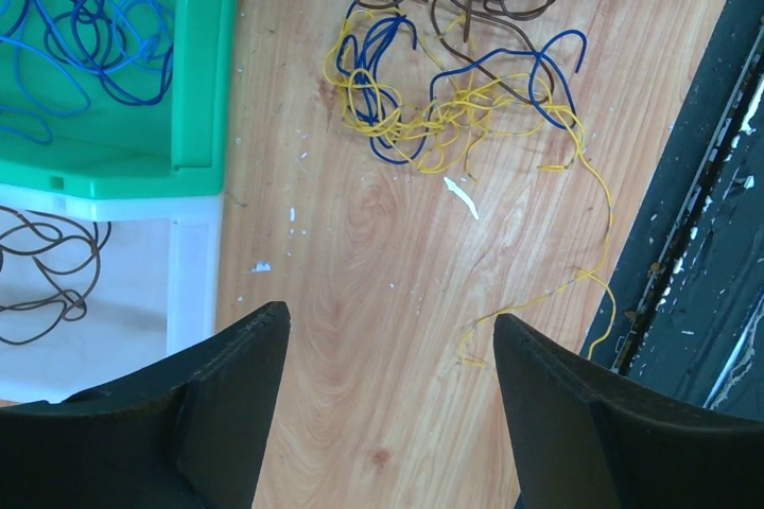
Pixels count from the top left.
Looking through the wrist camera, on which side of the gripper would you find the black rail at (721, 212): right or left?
right
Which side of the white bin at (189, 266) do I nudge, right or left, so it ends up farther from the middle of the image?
right
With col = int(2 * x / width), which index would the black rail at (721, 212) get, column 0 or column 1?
column 1
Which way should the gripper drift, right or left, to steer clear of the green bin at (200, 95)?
right
